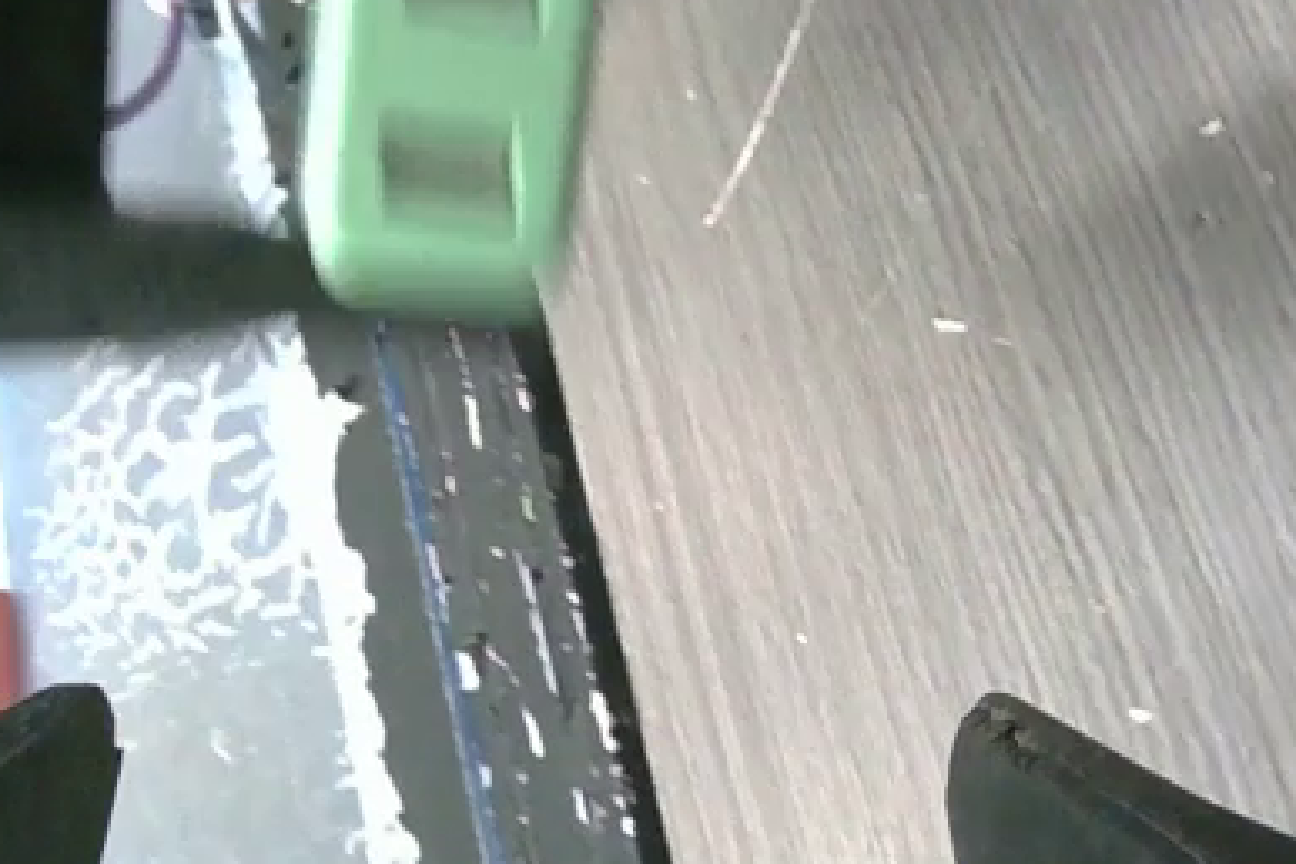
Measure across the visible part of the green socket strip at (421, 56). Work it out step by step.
True size ~ 2.7 cm
Edge pixels: (309, 45), (586, 74)
Apparent size = sqrt((586 - 309)**2 + (74 - 45)**2) = 279 px
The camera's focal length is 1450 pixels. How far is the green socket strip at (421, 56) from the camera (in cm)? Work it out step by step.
Distance from the camera = focal length * true size / apparent size = 1450 * 2.7 / 279 = 14.0 cm
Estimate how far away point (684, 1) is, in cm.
32.5
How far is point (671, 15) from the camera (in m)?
0.33
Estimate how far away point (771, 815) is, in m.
0.31
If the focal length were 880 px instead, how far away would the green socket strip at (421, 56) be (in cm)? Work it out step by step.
Distance from the camera = focal length * true size / apparent size = 880 * 2.7 / 279 = 8.5 cm
